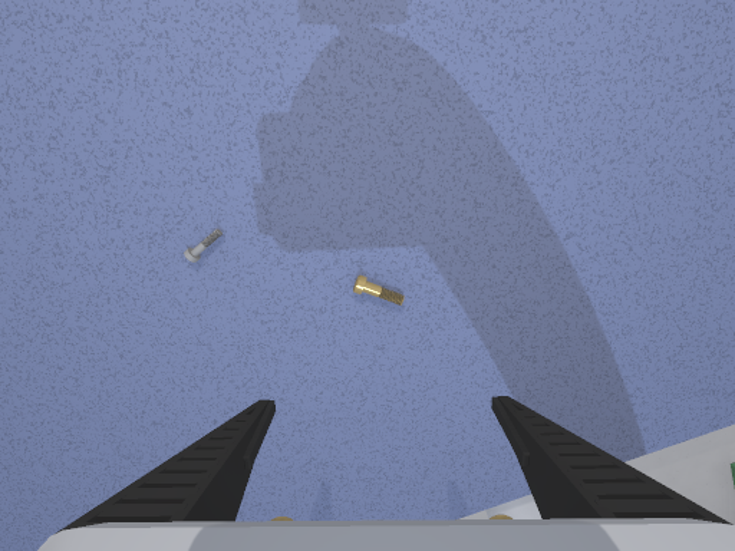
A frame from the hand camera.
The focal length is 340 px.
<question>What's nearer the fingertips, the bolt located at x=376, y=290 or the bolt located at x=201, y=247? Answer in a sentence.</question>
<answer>The bolt located at x=376, y=290 is nearest.</answer>
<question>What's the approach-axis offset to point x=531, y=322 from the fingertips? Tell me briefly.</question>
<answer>12.5 centimetres in the pointing direction.</answer>
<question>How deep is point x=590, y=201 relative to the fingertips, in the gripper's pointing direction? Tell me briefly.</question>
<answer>Estimated 12.5 centimetres.</answer>
